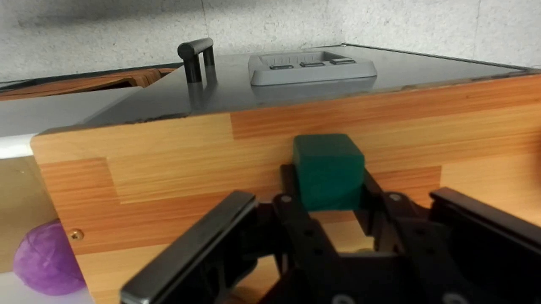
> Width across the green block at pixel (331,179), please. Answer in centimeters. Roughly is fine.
3 cm
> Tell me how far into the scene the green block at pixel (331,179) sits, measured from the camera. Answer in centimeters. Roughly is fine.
14 cm
